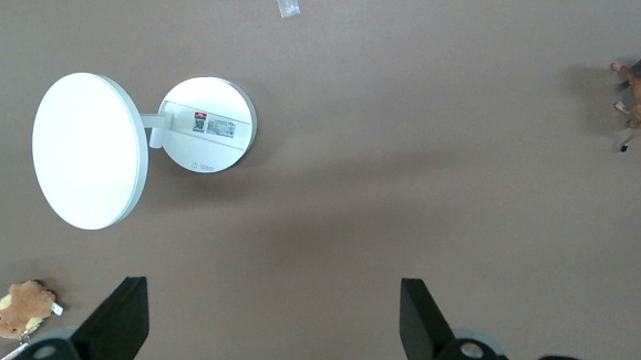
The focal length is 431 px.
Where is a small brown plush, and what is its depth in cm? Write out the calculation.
Location: (18, 309)
Endpoints: (8, 294), (38, 328)
Apparent size = √((38 - 8)² + (328 - 294)²) = 45 px
True size ≈ 6.0 cm
Distance = focal length × true size / apparent size = 431 × 6.0 / 45 = 57.5 cm
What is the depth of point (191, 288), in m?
0.577
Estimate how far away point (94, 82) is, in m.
0.303
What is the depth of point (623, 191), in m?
0.539
